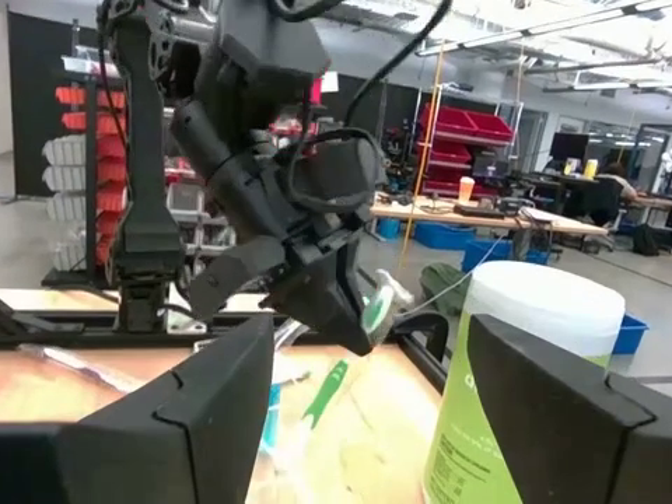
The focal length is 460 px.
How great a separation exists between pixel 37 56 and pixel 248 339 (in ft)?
15.549

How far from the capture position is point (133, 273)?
0.532 m

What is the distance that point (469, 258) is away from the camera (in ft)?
11.769

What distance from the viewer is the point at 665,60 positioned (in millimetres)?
5024

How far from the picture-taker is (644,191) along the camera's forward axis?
5.459 meters

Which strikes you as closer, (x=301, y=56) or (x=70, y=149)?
(x=301, y=56)

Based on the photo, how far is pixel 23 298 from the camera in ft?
2.037

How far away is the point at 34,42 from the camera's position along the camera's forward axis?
12.196 feet

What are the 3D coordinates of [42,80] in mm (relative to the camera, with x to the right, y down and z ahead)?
(-2520, -1472, 3790)

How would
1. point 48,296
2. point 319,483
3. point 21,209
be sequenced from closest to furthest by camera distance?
1. point 319,483
2. point 48,296
3. point 21,209

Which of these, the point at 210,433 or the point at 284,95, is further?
the point at 284,95

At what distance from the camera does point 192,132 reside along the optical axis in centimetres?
29.3

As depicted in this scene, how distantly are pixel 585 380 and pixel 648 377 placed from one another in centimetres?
321.7

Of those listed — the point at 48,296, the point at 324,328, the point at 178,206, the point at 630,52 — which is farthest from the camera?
the point at 630,52

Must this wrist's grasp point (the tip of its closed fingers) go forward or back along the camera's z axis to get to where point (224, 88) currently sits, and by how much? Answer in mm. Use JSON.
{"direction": "forward", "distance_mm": 150}

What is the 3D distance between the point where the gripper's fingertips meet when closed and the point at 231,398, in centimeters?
4.5

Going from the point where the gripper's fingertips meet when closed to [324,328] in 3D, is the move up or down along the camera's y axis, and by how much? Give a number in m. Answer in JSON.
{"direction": "down", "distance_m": 0.032}

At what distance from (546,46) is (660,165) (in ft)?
6.341

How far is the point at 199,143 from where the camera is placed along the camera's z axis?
0.293 metres

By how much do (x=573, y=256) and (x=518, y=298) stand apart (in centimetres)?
547.5

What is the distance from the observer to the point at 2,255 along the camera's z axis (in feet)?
9.541

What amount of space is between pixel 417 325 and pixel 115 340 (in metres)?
0.419

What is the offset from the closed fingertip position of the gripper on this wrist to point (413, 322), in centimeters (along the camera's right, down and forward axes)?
(10.8, 8.7, 57.2)

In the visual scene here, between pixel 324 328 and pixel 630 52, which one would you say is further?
pixel 630 52

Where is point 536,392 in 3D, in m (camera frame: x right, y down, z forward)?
(0.034, 0.024, 0.078)

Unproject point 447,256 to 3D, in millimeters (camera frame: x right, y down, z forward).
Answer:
(1049, 48, 4294)

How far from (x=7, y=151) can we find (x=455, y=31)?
5.100 metres
